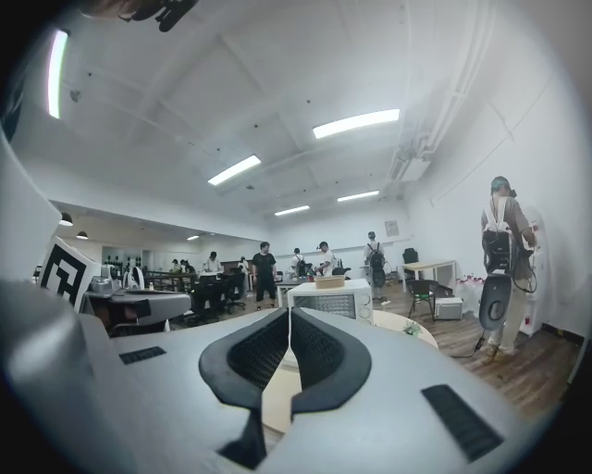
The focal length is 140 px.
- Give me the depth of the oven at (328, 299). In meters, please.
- The picture puts the oven at (328, 299) at a depth of 0.86 meters.
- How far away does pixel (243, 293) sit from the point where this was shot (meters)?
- Along the camera's viewing axis, pixel (243, 293) is 3.49 meters out.
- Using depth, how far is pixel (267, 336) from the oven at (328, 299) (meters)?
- In the real scene, pixel (267, 336) and the oven at (328, 299) are separated by 0.89 meters, point to point.
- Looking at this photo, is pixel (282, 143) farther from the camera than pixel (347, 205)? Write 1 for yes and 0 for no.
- 0
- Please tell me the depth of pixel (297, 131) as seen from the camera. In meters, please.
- Pixel (297, 131) lies at roughly 2.31 meters from the camera.
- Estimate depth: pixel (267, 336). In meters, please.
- Seen from the camera, pixel (267, 336) lies at a depth of 0.08 meters.
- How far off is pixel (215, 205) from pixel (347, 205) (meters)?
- The estimated distance from pixel (215, 205) to pixel (347, 205) is 4.36 meters.
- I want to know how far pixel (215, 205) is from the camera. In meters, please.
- The distance between the lens and pixel (215, 205) is 3.74 meters.
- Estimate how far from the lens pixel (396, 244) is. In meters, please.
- Pixel (396, 244) appears at a camera distance of 4.09 meters.
